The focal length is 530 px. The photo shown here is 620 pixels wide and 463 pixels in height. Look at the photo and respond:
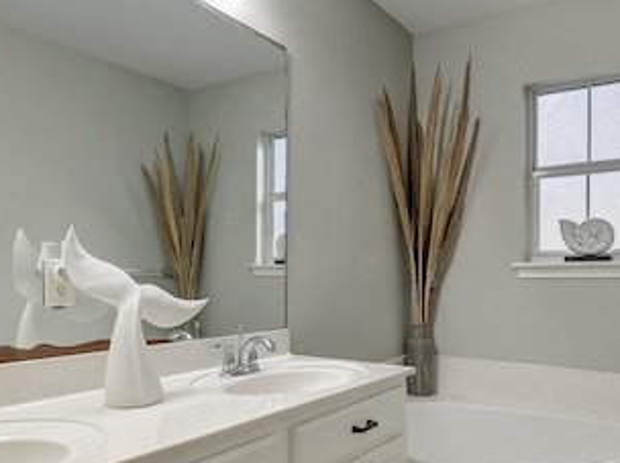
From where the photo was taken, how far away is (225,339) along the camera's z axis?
5.94 feet

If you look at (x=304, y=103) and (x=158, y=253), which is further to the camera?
(x=304, y=103)

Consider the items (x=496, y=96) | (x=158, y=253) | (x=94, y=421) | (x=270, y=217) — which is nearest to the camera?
(x=94, y=421)

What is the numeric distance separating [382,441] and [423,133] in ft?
5.73

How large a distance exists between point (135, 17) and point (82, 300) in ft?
2.77

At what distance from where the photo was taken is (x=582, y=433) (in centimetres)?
209

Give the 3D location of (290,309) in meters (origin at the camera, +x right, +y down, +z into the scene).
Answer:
(-0.06, 0.32, 2.06)

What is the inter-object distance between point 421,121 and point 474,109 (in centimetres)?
31

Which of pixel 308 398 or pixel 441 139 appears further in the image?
pixel 441 139

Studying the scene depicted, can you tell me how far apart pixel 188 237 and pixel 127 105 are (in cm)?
42

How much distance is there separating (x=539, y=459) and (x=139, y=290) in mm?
1857

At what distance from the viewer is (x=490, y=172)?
8.56ft

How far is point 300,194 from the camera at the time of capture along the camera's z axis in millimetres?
2144

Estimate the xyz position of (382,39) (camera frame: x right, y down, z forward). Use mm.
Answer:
(381, -930, 2703)

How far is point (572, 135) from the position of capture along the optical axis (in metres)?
2.49

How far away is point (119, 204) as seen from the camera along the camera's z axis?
5.19 feet

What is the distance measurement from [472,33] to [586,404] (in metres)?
1.92

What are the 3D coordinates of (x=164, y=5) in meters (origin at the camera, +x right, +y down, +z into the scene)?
(-0.43, -0.67, 1.75)

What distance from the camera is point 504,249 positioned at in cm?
253

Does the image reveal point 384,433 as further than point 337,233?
No

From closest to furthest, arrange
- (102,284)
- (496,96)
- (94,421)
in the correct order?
1. (94,421)
2. (102,284)
3. (496,96)

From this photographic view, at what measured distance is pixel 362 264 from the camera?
96.8 inches

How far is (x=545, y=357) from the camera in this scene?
237 cm
